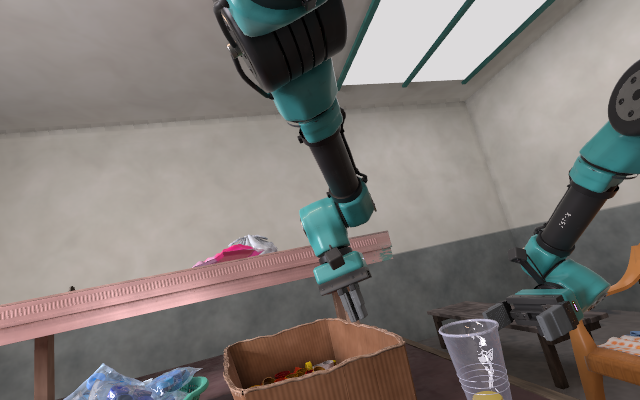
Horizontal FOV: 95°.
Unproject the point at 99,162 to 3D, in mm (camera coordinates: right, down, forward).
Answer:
(-2108, -359, 2842)

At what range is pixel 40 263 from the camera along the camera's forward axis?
2527 millimetres

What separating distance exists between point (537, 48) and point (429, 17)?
4.853ft

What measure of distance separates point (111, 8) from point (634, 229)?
4.235 meters

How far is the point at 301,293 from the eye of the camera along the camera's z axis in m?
2.928

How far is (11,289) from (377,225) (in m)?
3.313

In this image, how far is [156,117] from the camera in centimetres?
297.5

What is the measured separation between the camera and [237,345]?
2.540 feet

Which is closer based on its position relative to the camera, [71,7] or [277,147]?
[71,7]

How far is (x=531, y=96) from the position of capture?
3180mm

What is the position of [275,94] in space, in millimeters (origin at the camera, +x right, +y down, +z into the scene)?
(-54, -127, 359)

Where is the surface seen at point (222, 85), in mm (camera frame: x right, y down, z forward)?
(-891, -1046, 2717)

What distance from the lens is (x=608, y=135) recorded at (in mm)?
450

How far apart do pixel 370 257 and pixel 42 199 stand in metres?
3.122

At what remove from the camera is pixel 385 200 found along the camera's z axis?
3401mm

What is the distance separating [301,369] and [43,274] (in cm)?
289.6

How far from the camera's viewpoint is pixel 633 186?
2473 millimetres

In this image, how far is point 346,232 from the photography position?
58.4 cm

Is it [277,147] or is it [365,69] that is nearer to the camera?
[365,69]

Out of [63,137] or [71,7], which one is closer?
[71,7]

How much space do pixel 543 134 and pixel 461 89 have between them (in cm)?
109.1

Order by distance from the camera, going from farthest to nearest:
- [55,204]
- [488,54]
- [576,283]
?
1. [488,54]
2. [55,204]
3. [576,283]

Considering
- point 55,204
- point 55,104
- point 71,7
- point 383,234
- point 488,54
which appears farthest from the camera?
point 488,54
